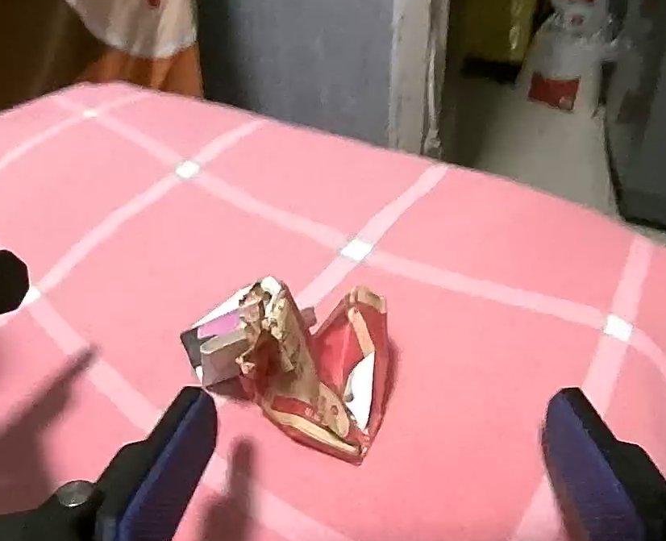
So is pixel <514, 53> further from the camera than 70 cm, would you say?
yes
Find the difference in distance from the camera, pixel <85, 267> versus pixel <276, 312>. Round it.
9 cm behind.
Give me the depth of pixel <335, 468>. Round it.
I'd estimate 13 cm.
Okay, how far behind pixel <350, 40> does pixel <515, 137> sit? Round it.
Just about 61 cm.
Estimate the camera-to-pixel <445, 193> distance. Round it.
Roughly 22 cm.
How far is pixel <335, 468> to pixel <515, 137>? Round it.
The distance is about 123 cm.
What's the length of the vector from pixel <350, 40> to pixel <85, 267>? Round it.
About 49 cm.
